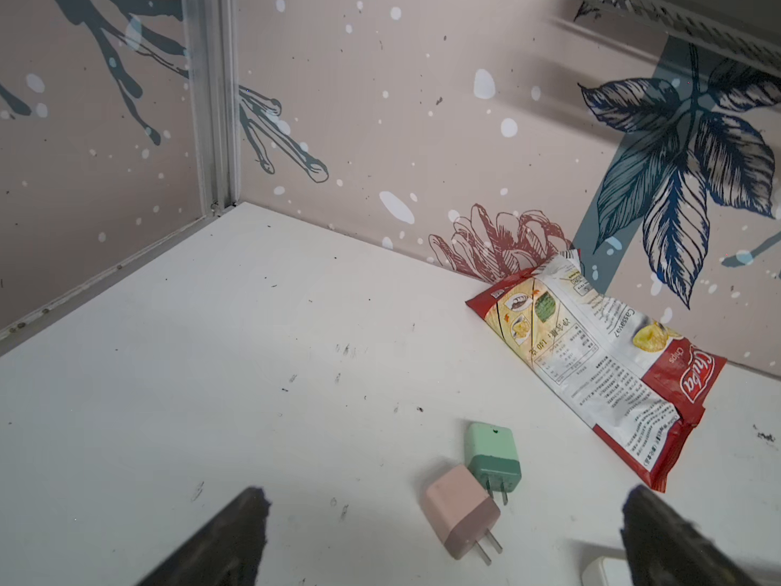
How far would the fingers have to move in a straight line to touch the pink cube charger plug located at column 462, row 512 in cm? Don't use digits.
nineteen centimetres
